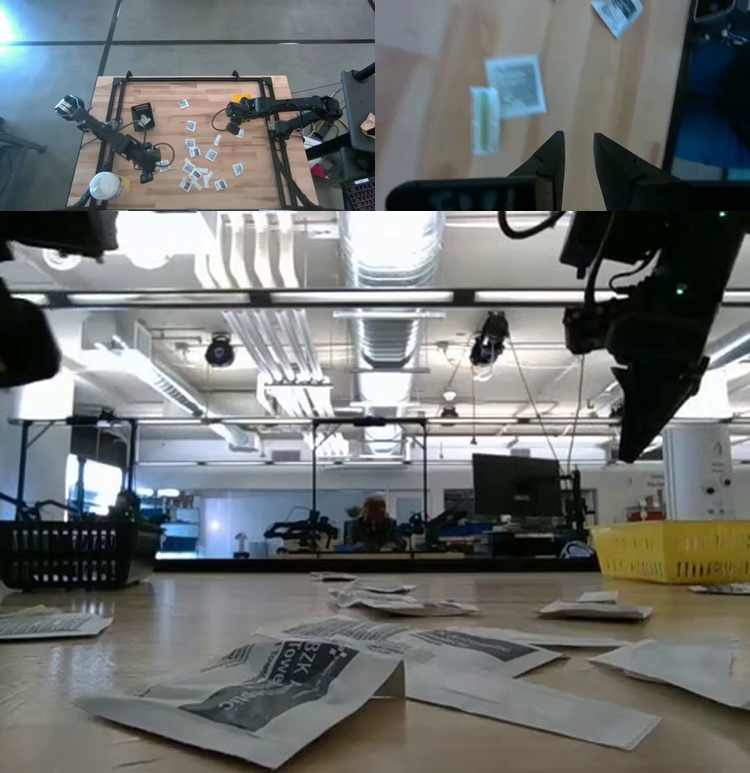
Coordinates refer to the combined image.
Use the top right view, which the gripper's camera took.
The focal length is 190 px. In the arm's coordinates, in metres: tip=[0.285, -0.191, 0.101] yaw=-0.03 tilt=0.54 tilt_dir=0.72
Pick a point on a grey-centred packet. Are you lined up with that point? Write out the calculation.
Grey-centred packet: at (516, 87)
Where the gripper would land: (538, 127)
Gap right in the picture ≈ -0.022 m
Gap up in the picture ≈ 0.039 m
Picture right, in the arm's axes = (cos(yaw), sin(yaw)) = (cos(-0.03), sin(-0.03)) = (1.000, -0.030)
Picture up, in the arm's axes = (-sin(yaw), cos(yaw)) = (0.030, 1.000)
Move = gap right * picture right + gap up * picture up = -0.022 * (1.000, -0.030) + 0.039 * (0.030, 1.000) = (-0.021, 0.040) m
New position = tip + move = (0.285, -0.191) + (-0.021, 0.040) = (0.264, -0.151) m
Distance to move = sqrt((-0.021)^2 + 0.040^2) = 0.045 m
Lined up (within 0.02 m)? 0.045 >= 0.02, so no
